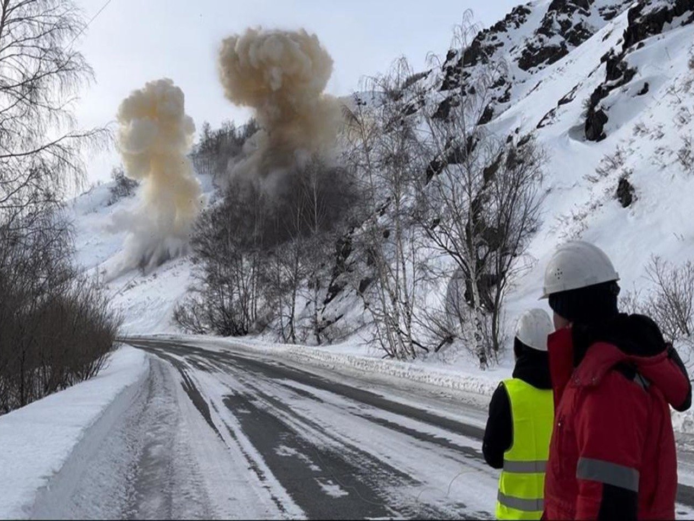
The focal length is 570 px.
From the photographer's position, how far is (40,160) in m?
9.96

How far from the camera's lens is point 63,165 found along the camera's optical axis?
33.2 feet

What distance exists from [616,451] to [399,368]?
12483 millimetres

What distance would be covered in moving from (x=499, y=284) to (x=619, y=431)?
13088 mm

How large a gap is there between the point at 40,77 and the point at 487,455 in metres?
10.5

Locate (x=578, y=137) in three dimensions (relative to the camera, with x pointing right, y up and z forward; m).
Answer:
(9.85, 5.22, 24.37)

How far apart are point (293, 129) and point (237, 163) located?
360 inches

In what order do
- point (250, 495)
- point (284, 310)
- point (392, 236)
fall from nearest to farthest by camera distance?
point (250, 495) < point (392, 236) < point (284, 310)

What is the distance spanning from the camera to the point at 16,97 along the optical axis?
989cm

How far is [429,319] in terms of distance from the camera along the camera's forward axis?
638 inches

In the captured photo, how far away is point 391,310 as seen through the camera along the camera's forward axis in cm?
1954

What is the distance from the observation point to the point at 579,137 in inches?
960

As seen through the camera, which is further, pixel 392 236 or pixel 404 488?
pixel 392 236

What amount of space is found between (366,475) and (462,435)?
217 cm

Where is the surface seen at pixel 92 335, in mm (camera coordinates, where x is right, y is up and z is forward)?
(-6126, -1797, 13782)

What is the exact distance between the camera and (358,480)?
467cm

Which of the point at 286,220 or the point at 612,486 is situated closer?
the point at 612,486

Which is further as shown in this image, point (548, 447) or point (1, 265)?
point (1, 265)

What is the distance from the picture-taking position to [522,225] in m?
14.4

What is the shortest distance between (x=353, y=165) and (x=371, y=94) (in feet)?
6.93

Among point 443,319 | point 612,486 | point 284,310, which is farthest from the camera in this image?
point 284,310

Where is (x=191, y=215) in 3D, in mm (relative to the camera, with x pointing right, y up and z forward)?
(-14261, 4095, 52322)

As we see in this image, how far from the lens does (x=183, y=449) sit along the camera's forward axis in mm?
5744
